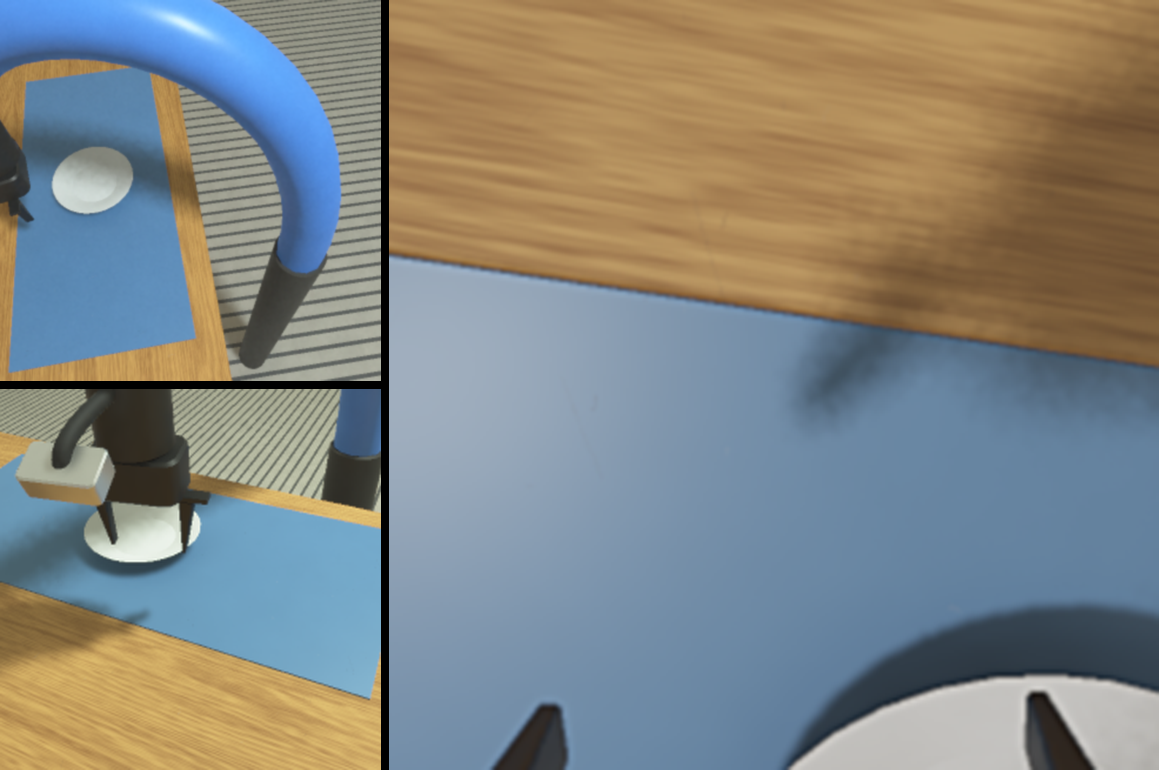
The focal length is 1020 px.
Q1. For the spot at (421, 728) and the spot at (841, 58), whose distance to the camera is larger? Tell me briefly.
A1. The spot at (421, 728) is further.

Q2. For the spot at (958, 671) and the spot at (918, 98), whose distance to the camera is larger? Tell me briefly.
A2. The spot at (958, 671) is further.

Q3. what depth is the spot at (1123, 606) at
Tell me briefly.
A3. 24.0 cm, roughly.

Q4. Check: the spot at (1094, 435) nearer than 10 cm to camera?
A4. nope

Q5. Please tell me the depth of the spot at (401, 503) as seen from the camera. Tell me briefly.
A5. It's about 24.4 cm away.

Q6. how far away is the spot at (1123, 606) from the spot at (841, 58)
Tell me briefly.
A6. Just about 14.3 cm.

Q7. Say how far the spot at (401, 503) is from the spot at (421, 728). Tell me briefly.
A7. That's roughly 6.6 cm.

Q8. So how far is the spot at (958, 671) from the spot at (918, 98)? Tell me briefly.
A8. ~13.8 cm

